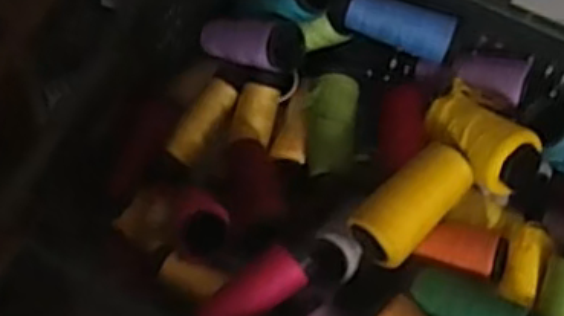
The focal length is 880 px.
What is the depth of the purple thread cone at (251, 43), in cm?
81.0
